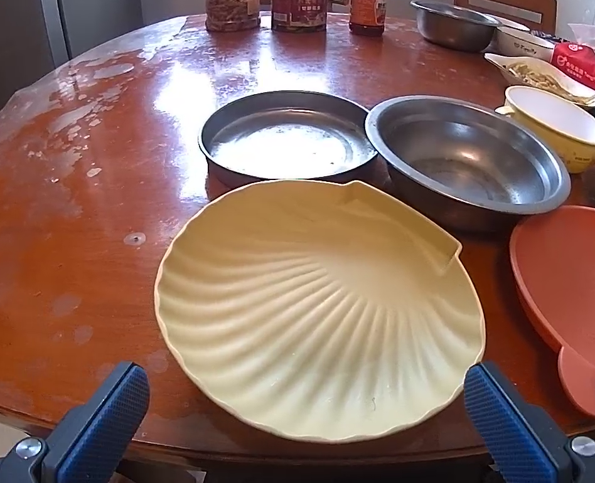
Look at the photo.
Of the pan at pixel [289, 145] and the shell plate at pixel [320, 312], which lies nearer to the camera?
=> The shell plate
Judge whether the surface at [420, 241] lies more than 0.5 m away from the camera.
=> No
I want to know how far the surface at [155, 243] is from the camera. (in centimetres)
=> Roughly 21.9 cm
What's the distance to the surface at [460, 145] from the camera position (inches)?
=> Roughly 11.2 in
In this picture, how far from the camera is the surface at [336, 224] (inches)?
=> Roughly 8.5 in
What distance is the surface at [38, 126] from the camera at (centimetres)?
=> Roughly 34.9 cm
